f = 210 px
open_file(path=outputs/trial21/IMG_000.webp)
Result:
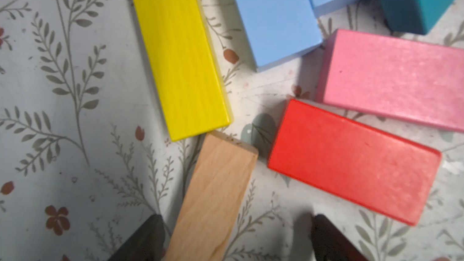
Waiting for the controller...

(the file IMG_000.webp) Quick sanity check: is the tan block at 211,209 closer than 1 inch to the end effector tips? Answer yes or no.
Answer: yes
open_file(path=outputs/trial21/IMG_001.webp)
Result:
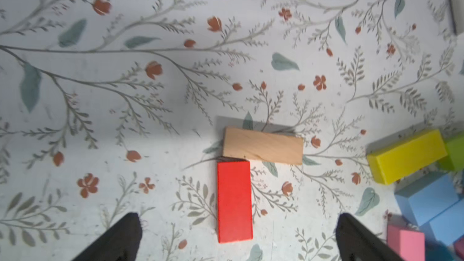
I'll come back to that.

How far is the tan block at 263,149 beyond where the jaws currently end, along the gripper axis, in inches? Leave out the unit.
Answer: 3.4
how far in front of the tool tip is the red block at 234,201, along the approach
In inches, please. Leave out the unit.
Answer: 2.3
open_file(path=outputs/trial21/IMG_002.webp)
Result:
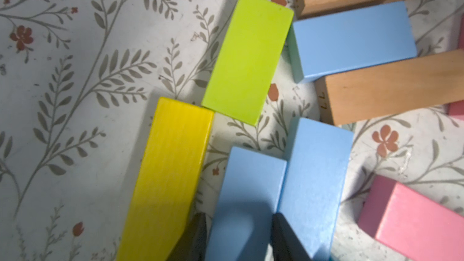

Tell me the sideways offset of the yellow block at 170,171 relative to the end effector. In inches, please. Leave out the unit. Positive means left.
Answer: 1.3
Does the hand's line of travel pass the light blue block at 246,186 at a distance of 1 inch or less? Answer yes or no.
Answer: yes
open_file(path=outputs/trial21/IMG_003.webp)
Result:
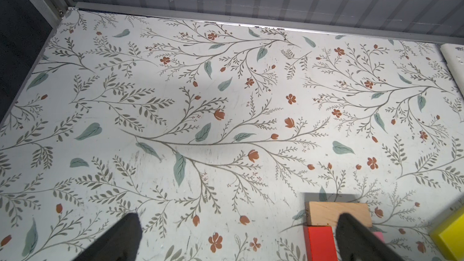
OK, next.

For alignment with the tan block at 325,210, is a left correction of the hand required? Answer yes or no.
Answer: no
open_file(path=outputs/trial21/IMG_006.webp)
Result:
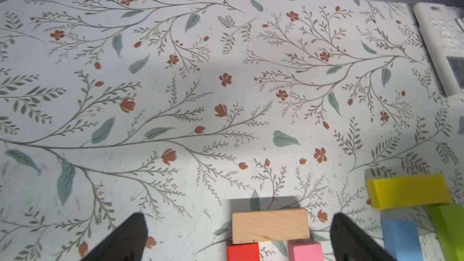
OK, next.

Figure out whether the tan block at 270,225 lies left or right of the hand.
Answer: right
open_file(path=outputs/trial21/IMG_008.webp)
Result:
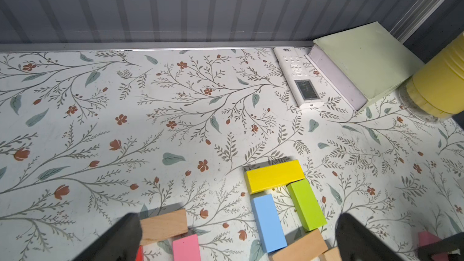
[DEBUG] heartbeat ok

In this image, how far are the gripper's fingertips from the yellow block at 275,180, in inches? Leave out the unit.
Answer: 8.7
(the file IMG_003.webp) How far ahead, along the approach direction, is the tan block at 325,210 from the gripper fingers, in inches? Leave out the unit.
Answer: 4.2
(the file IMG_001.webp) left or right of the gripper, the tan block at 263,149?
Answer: right
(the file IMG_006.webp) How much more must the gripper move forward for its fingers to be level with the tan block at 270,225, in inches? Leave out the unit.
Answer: 2.6
